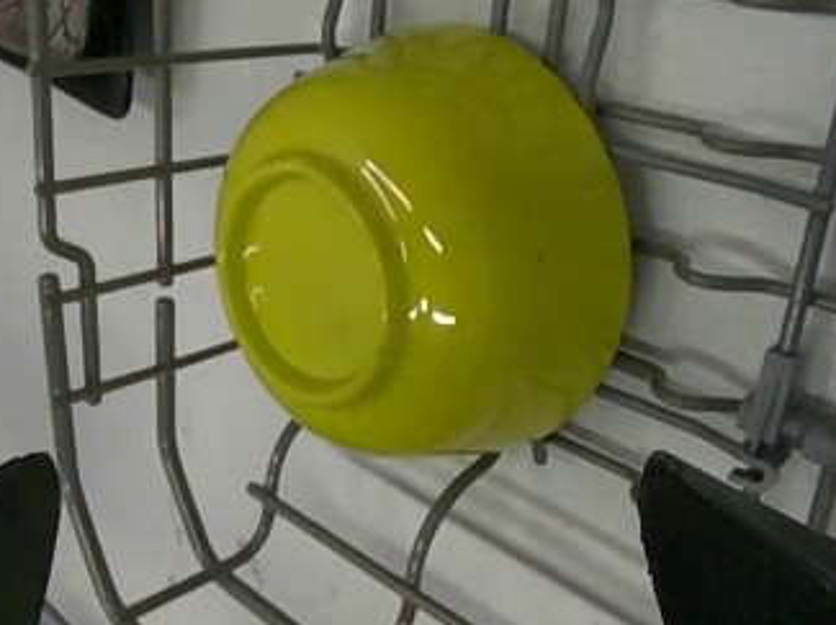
Is there more horizontal room between the rack at pixel x=808, y=430 and the left edge of the photo than between it and the right edge?
A. yes
B. no
=> A.
To fix the centring error on the rack at pixel x=808, y=430, should the camera be rotated left or right?
A. left
B. right
=> B.
